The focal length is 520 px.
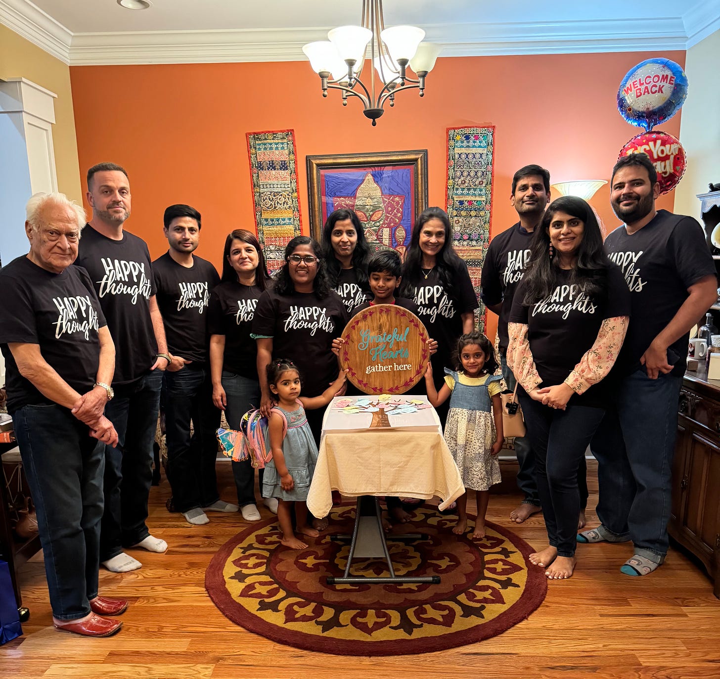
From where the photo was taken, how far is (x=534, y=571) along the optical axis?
246 cm

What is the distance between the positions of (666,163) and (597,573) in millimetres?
2052

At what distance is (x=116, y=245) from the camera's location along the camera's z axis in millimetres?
2459

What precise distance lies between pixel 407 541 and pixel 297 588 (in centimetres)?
65

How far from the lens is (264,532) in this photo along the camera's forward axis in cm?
290

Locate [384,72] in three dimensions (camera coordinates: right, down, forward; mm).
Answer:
(137, -1464, 2873)

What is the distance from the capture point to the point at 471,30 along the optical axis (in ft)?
12.9

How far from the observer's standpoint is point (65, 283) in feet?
6.47

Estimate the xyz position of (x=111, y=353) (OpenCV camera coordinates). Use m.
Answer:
(-1.02, 0.06, 2.15)

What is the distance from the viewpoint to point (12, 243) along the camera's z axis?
362 centimetres

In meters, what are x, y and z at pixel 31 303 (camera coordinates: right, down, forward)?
(-1.16, -0.13, 1.86)

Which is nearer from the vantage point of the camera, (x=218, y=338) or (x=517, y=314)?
(x=517, y=314)

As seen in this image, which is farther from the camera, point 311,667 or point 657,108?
point 657,108

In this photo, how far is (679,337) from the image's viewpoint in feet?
7.41

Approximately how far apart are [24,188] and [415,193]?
9.18 ft

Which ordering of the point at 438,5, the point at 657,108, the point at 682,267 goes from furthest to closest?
the point at 438,5 → the point at 657,108 → the point at 682,267

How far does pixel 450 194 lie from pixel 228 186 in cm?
179

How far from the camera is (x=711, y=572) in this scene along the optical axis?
7.66 feet

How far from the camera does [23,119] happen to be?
3.52 metres

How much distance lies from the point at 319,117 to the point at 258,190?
0.75 m

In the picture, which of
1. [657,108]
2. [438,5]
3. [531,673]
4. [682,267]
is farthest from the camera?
[438,5]

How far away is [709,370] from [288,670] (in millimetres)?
2229

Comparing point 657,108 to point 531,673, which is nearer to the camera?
point 531,673
